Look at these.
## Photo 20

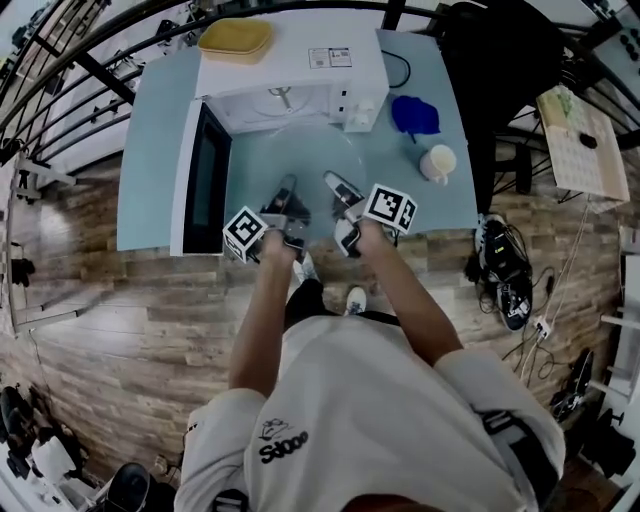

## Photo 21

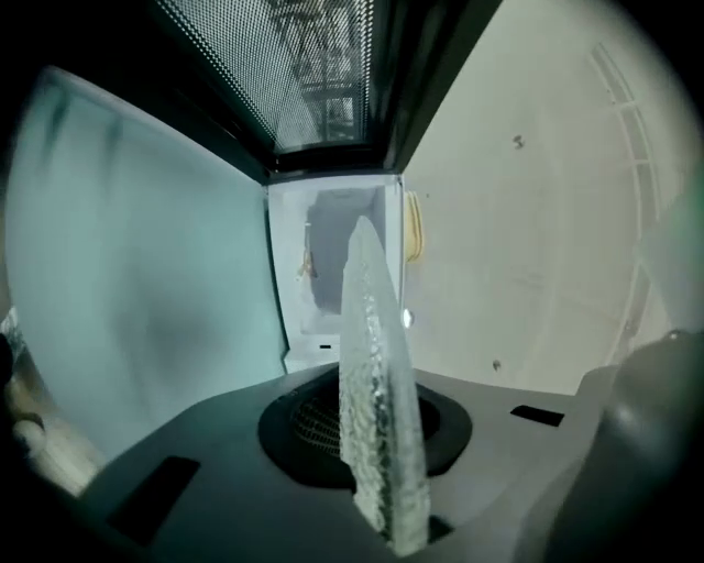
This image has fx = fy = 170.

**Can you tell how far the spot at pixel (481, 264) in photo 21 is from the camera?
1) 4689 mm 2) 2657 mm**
2

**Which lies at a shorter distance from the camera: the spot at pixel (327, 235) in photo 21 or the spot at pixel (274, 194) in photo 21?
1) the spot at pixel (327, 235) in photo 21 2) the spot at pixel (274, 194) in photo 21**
2

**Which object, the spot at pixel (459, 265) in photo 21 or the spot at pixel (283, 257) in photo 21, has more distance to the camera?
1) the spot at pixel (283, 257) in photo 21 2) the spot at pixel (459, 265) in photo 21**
2

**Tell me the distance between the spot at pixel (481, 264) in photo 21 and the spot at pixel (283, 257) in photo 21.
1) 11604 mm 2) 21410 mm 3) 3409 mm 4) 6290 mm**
3

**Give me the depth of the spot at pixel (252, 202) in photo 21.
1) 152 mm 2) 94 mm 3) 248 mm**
3

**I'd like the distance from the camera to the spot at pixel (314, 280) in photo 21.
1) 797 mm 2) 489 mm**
2

